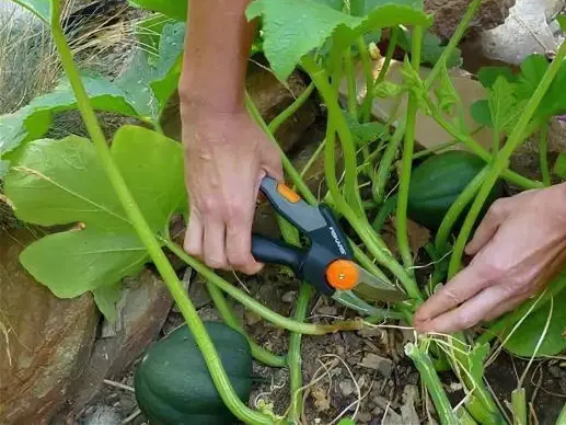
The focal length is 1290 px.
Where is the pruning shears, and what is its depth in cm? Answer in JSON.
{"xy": [320, 251], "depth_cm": 142.6}
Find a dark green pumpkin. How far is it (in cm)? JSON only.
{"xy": [443, 186], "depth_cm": 157.2}
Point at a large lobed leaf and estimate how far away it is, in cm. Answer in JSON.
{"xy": [93, 207], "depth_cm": 143.6}
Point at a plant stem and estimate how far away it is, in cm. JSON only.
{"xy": [518, 133], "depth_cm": 138.7}
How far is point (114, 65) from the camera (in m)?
1.760
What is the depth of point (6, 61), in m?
1.696
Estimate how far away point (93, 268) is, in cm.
147.9
